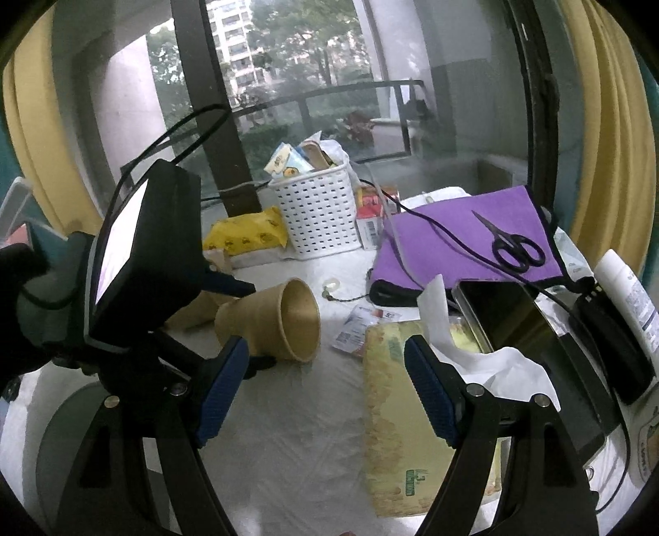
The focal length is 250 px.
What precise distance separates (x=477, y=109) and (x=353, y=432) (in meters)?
0.74

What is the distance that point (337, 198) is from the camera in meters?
0.30

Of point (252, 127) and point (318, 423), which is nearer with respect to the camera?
point (318, 423)

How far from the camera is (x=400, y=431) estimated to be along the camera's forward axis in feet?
0.34

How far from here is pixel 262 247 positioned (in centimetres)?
35.6

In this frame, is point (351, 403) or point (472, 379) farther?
point (351, 403)

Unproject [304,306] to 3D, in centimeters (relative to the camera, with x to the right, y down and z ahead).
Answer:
(-2.0, 3.4, 23.0)

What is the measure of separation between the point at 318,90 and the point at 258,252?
33.9 cm

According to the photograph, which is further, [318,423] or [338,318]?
[338,318]

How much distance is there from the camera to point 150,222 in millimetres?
78

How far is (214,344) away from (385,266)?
203 millimetres

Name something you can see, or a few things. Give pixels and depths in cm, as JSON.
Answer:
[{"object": "cup", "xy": [272, 326], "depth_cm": 18.0}]

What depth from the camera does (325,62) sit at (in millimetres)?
376

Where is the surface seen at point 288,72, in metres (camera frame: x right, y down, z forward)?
(-0.072, -0.375, 0.374)

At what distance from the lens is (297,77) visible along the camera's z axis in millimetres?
383

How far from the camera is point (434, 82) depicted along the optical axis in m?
0.43

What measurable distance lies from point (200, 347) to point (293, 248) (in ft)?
0.61

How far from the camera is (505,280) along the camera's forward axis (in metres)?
0.18
